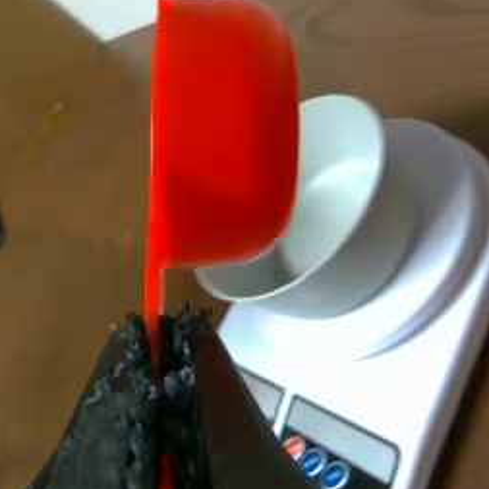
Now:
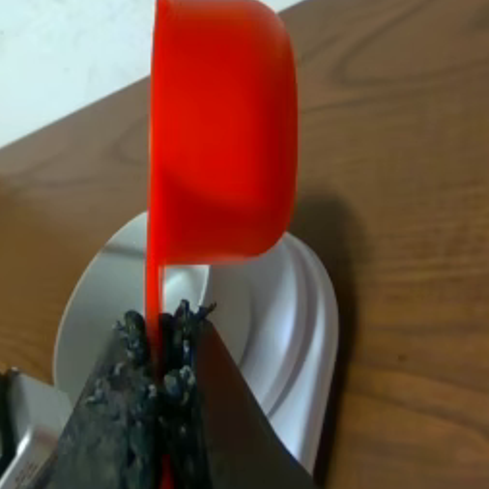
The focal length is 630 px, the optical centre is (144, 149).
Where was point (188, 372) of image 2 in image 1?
on the gripper
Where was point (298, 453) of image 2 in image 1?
[453, 368]
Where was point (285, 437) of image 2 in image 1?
[439, 350]
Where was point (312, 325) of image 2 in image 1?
[484, 241]
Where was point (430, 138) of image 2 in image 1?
out of view
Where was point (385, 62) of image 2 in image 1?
out of view
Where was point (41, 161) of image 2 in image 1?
hidden
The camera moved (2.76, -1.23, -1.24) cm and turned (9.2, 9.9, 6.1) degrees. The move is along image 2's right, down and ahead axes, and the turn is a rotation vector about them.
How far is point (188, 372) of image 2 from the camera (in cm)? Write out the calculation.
In image 1: it moves with the camera, so can't triangulate
Estimated depth ≈ 7.6 cm
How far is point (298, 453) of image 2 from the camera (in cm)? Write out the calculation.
In image 1: (453, 368)
Lens distortion: small
Corrected for the turn = (453, 368) rotated by (-9.2, -9.9, -6.1) degrees = (369, 439)
Parallax in x = 369 - 298 = 71 px
Pixels from centre = 369 - 144 = 225 px
Depth = (focal length * move right - pixels from centre * move ahead) / parallax = (630 * 2.76 - 225 * (-1.24)) / 71 = (1738.8 - (-279)) / 71 = 2017.8 / 71 = 28.4 cm
